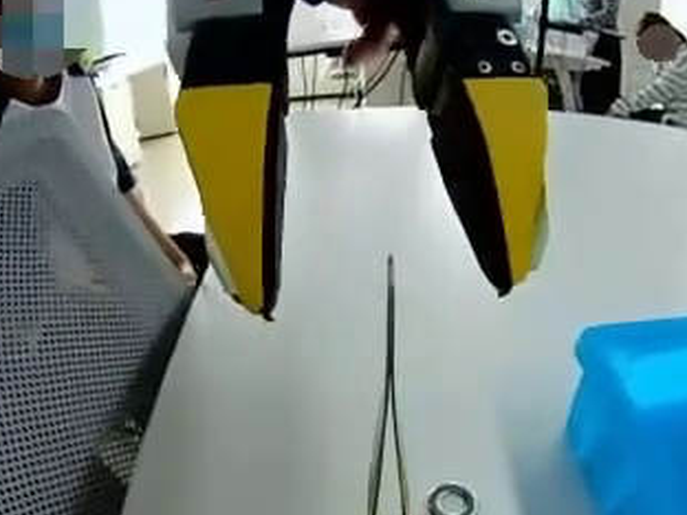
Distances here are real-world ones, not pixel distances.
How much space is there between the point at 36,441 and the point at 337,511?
141 millimetres

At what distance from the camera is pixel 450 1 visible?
0.103 meters

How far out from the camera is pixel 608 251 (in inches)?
12.15

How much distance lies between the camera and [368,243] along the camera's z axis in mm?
336

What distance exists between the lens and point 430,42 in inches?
4.31

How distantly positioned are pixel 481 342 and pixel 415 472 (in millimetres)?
89

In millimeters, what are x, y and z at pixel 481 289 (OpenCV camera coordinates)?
(84, 19, 277)

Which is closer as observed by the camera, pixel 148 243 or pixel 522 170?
pixel 522 170

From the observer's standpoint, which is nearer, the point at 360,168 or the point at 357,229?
the point at 357,229

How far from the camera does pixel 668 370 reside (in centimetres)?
16.3

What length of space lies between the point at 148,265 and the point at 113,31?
15.509ft

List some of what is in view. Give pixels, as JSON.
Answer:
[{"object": "thin metal tweezers", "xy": [390, 375]}]

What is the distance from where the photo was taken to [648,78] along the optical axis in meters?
1.980

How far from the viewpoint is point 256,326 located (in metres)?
0.263

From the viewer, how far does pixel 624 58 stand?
6.867ft

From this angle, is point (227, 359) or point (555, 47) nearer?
point (227, 359)

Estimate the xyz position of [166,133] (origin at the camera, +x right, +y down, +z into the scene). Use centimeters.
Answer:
(-165.1, -119.2, 402.6)

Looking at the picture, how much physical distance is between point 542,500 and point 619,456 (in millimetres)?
41
